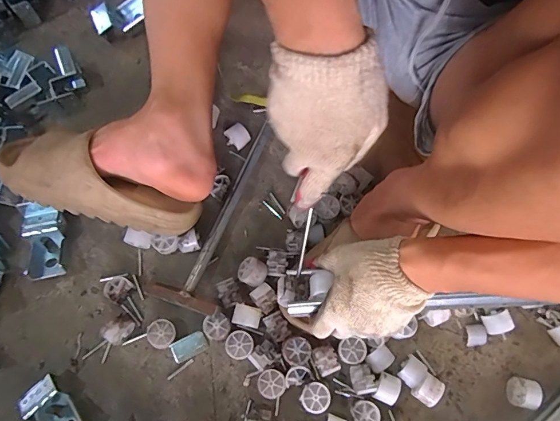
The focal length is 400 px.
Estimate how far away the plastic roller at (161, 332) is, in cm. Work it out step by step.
Opposite edges: (161, 318), (161, 350)
Real size across the line of sight ≈ 4.0 cm
Size in the image = 350 - 318 = 32 px
Distance = focal length · real size / size in the image = 400 · 4.0 / 32 = 50.0 cm
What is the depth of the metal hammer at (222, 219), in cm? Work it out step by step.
Opposite edges: (271, 131), (151, 296)
Real size across the line of sight ≈ 28.0 cm
Size in the image = √((271 - 151)² + (296 - 131)²) = 204 px
Distance = focal length · real size / size in the image = 400 · 28.0 / 204 = 54.9 cm
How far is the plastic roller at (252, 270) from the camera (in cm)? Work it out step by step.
Opposite edges: (239, 265), (265, 279)
Real size across the line of sight ≈ 3.9 cm
Size in the image = √((265 - 239)² + (279 - 265)²) = 30 px
Distance = focal length · real size / size in the image = 400 · 3.9 / 30 = 52.0 cm
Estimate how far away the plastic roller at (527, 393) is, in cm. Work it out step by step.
Opposite edges: (506, 394), (543, 394)
Real size across the line of sight ≈ 4.8 cm
Size in the image = 543 - 506 = 37 px
Distance = focal length · real size / size in the image = 400 · 4.8 / 37 = 51.9 cm
